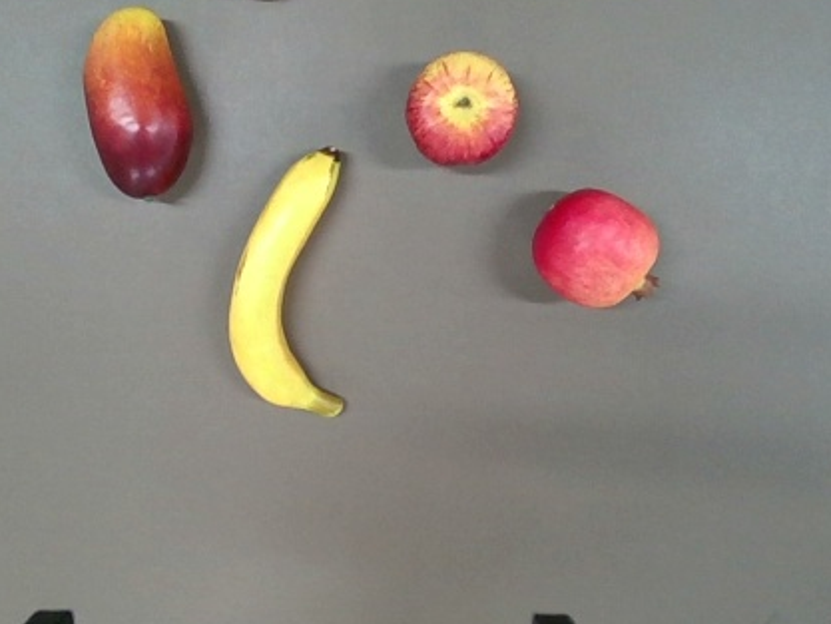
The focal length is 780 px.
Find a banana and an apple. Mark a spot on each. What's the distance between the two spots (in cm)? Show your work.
Banana: at (268, 361), depth ~ 55.4 cm
Apple: at (461, 102), depth ~ 48.0 cm
Difference across the image ~ 20.6 cm
Depth difference = 55.4 - 48.0 = 7.4 cm
Distance = sqrt(difference across the image**2 + depth difference**2) = sqrt(20.6**2 + 7.4**2) = 21.9 cm
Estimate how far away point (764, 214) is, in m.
0.54
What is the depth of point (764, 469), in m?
0.58
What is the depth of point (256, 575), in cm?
62.7
